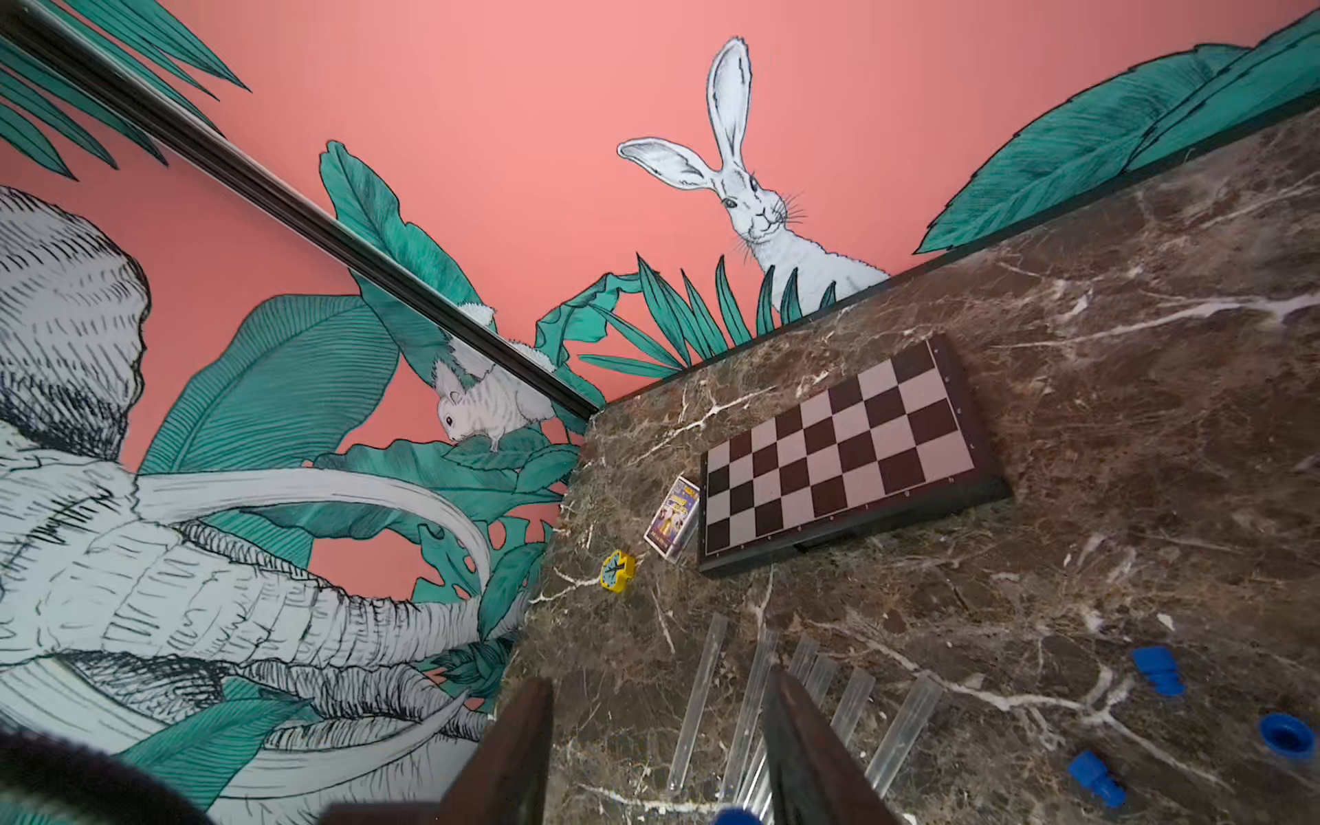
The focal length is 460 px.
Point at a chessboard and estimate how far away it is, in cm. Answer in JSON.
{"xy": [877, 456], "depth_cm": 39.7}
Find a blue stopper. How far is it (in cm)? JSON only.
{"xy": [1152, 660], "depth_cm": 24.4}
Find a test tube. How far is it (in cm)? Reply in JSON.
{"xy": [717, 620], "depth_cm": 46.4}
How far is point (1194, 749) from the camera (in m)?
0.229
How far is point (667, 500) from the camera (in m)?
0.599
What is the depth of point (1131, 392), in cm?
31.3
